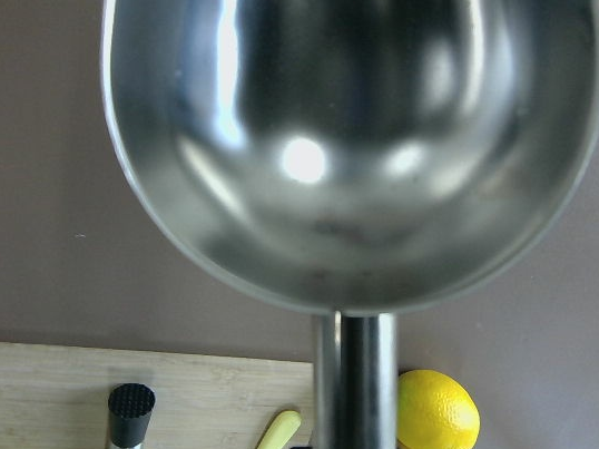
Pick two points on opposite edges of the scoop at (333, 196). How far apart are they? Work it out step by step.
Real span ≈ 12.3 cm
Edge pixels: (137, 196), (569, 196)
Apparent span = 569 − 137 = 432 px
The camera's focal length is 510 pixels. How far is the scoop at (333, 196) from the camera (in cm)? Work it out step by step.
Distance from the camera = focal length × real span ÷ apparent span = 510 × 12.3 ÷ 432 = 14.5 cm
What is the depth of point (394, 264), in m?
0.14
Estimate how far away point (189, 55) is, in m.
0.15
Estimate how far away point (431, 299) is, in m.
0.13
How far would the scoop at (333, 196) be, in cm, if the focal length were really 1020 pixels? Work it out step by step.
Distance from the camera = focal length × real span ÷ apparent span = 1020 × 12.3 ÷ 432 = 29.0 cm
